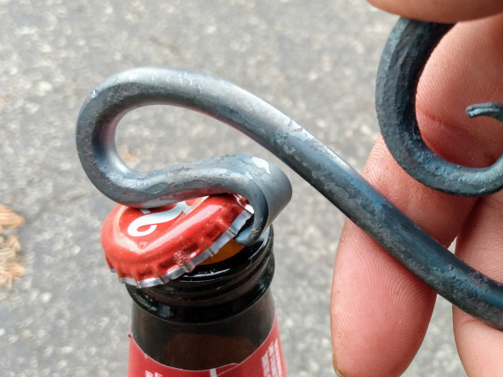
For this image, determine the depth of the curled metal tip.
21 cm

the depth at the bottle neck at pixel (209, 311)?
20 cm

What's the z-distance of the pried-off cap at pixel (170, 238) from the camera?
19 cm

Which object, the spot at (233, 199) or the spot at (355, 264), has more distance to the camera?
the spot at (355, 264)

